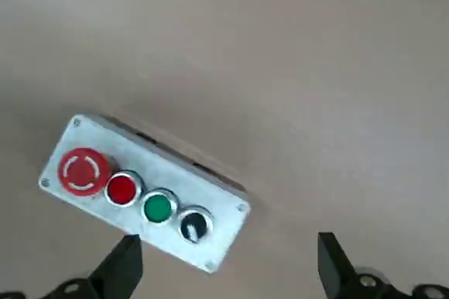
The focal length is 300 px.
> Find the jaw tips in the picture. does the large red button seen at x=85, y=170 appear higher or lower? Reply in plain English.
In the picture, the large red button seen at x=85, y=170 appears higher than the jaw tips.
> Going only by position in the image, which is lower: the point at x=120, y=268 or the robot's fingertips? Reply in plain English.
In the image, the point at x=120, y=268 appears lower than the robot's fingertips.
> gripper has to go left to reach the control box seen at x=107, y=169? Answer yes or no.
yes
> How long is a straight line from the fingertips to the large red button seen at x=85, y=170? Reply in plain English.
Right now, the large red button seen at x=85, y=170 is 146 millimeters from the gripper tips.
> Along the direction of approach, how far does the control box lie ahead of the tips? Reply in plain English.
Along the tool axis, the control box sits beyond the tool tip by 86 millimeters.
